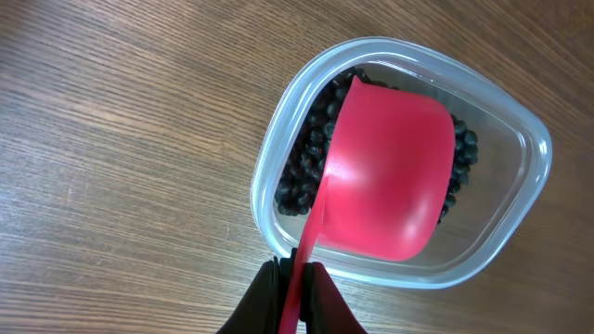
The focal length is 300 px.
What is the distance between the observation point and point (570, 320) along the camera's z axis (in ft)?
1.287

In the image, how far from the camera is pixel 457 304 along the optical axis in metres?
0.322

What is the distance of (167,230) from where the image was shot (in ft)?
0.686

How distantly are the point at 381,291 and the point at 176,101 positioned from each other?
0.245 m

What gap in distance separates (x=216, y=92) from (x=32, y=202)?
13.1cm

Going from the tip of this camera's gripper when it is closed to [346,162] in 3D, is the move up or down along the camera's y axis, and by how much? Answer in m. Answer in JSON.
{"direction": "up", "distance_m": 0.036}

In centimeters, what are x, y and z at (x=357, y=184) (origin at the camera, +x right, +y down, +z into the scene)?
(2.7, 0.7, 12.6)

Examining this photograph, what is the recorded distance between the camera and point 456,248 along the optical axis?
287mm

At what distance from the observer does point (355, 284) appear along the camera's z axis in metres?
0.272

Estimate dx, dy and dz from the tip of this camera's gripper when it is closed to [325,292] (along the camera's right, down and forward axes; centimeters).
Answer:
(0.8, -0.5, -2.4)

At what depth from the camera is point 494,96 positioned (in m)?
0.148

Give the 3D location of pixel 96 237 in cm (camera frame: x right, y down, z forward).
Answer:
(-13.2, 4.7, 19.9)

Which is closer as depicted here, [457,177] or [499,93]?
[499,93]

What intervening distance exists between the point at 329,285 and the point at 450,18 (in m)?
0.206

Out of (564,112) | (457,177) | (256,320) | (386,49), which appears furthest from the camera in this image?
(564,112)

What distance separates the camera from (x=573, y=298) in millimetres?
374

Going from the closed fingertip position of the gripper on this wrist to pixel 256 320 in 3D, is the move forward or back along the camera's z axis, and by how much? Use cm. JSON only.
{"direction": "back", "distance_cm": 3.5}

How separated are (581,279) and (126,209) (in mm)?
500

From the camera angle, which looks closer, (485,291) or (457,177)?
(457,177)

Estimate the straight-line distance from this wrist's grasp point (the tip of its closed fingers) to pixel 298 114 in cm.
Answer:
6.5

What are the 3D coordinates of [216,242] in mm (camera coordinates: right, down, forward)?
(-57, 56, 222)

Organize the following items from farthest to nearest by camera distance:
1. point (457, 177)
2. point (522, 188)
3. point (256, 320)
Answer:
point (457, 177) → point (522, 188) → point (256, 320)

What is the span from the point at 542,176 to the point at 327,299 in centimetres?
17.2

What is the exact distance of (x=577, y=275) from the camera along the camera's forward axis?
35.6cm

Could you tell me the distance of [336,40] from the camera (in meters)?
0.189

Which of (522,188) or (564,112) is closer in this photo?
(522,188)

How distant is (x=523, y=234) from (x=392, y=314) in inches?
6.25
